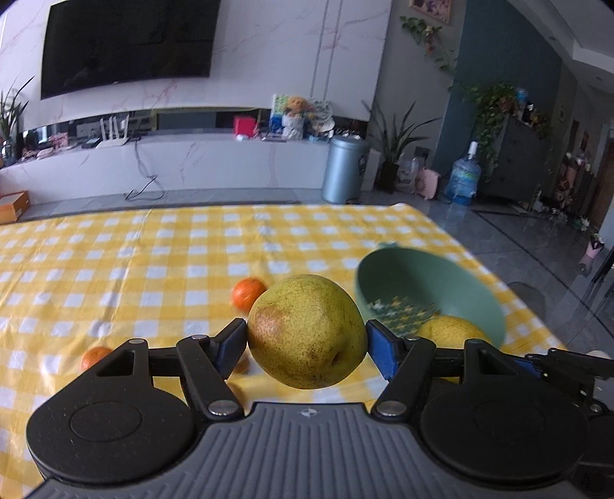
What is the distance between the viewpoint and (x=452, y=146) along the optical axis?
2.30 meters

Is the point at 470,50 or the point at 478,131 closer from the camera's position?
the point at 470,50

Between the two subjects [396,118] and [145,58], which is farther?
[396,118]

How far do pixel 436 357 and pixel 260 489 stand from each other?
7.4 centimetres

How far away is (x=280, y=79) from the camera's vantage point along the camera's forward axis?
161.4cm

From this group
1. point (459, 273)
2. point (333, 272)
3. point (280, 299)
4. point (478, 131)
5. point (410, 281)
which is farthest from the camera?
point (478, 131)

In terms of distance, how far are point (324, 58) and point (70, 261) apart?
1.91 metres

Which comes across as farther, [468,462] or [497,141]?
[497,141]

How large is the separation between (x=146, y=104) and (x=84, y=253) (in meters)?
1.55

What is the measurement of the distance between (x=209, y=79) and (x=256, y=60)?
0.32 metres

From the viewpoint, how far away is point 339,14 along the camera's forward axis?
4.670 feet

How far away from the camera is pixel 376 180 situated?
6.775ft

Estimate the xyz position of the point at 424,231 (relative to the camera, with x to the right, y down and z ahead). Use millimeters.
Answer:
(272, -59, 632)

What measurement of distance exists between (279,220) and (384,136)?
5.629 feet

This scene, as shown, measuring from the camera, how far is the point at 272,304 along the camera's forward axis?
130 mm

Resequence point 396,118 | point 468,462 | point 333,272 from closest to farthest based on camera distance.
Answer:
1. point 468,462
2. point 333,272
3. point 396,118

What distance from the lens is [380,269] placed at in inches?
14.55

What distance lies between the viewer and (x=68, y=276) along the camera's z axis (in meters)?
0.32

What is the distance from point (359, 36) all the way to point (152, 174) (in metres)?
1.67

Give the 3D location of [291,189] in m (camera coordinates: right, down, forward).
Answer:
(-0.107, -0.437, 1.825)

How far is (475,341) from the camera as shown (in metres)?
0.09

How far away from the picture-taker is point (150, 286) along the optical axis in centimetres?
34.9

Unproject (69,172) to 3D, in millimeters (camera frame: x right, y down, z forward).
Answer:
(-1447, -509, 1225)
